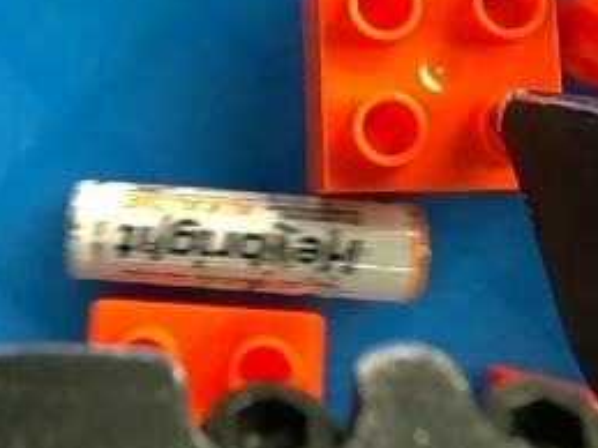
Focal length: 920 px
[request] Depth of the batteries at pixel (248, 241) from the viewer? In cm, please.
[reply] 12.0 centimetres
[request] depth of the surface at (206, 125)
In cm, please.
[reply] 13.3 centimetres
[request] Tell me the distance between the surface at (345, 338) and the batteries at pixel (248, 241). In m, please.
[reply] 0.024 metres
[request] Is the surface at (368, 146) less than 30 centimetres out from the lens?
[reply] yep
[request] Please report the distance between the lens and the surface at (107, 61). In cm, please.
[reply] 13.1 centimetres
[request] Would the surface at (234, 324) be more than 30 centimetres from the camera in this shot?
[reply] nope
